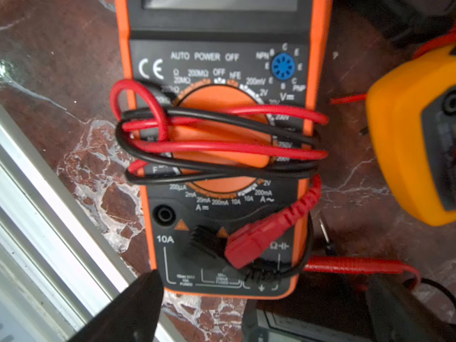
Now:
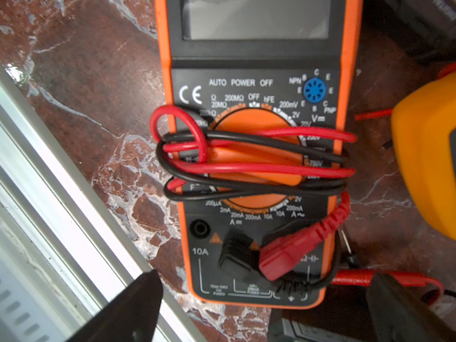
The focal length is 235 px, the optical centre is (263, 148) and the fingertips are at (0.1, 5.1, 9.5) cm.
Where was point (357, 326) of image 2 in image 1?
[333, 316]
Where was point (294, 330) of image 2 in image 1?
[268, 321]
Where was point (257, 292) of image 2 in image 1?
[226, 282]
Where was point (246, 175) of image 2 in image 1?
[211, 156]
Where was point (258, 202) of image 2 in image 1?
[225, 185]
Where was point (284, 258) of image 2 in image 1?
[251, 245]
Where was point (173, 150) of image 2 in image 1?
[133, 129]
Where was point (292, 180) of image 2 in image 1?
[258, 161]
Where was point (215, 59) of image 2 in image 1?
[178, 30]
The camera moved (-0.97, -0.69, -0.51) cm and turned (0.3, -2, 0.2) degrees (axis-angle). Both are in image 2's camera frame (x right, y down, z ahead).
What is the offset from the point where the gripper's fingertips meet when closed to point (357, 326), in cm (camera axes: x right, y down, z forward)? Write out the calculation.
Same point in image 1: (333, 316)
Lens distortion: small
With the camera's turn undone = (333, 316) rotated by (-0.3, 2, -0.2) degrees = (343, 320)
Parallax in x = 343 - 357 = -14 px
Pixels from centre = 343 - 263 = 80 px
Depth = (focal length * move right - pixels from centre * move ahead) / parallax = (235 * (-0.97) - 80 * (-0.51)) / (-14) = (-227.95 - (-40.8)) / (-14) = -187.15 / (-14) = 13.4 cm
Right of the camera ≈ 5.4 cm
Down from the camera ≈ 9.5 cm
Offset = (right, down, depth) - fingertips = (5.4, 9.5, 13.4) - (0.1, 5.1, 9.5) = (5.3, 4.4, 3.9) cm
Is that point where the fingertips would close? no
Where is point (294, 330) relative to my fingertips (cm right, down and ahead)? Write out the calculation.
Same point in image 1: (268, 321)
Lens distortion: small
With the camera's turn undone = (268, 321) rotated by (-0.3, 2, -0.2) degrees = (277, 323)
Parallax in x = 277 - 294 = -17 px
Pixels from centre = 277 - 263 = 14 px
Depth = (focal length * move right - pixels from centre * move ahead) / parallax = (235 * (-0.97) - 14 * (-0.51)) / (-17) = (-227.95 - (-7.14)) / (-17) = -220.81 / (-17) = 13.0 cm
Right of the camera ≈ 1.8 cm
Down from the camera ≈ 9.4 cm
Offset = (right, down, depth) - fingertips = (1.8, 9.4, 13.0) - (0.1, 5.1, 9.5) = (1.7, 4.3, 3.5) cm
Is that point where the fingertips would close? no
